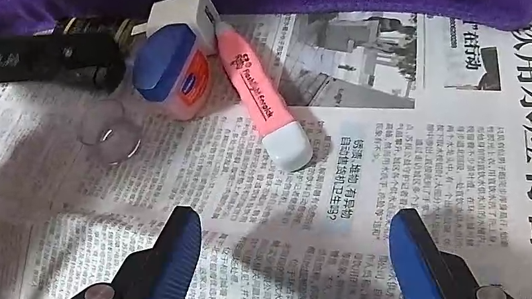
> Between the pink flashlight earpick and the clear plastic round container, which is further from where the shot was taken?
The clear plastic round container.
